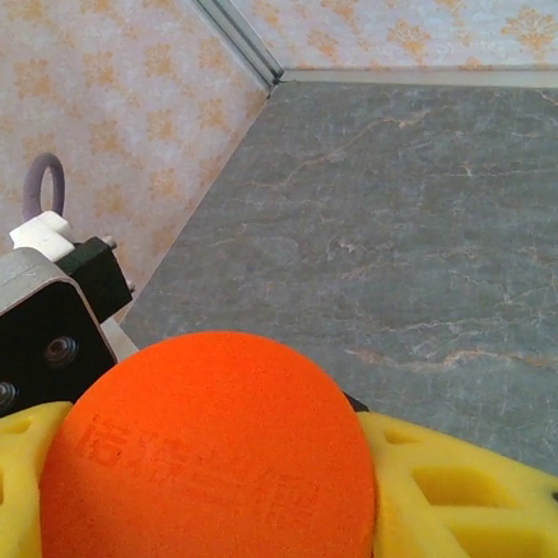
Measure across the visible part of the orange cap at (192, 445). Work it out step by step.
True size ≈ 4.6 cm
Edge pixels: (51, 445), (366, 445)
Apparent size = 366 - 51 = 315 px
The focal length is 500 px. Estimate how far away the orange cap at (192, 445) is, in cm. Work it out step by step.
Distance from the camera = focal length · true size / apparent size = 500 · 4.6 / 315 = 7.3 cm
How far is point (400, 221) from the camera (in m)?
0.513
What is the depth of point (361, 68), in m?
0.692
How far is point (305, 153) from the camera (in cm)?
66.4
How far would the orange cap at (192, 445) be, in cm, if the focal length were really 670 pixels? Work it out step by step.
Distance from the camera = focal length · true size / apparent size = 670 · 4.6 / 315 = 9.8 cm
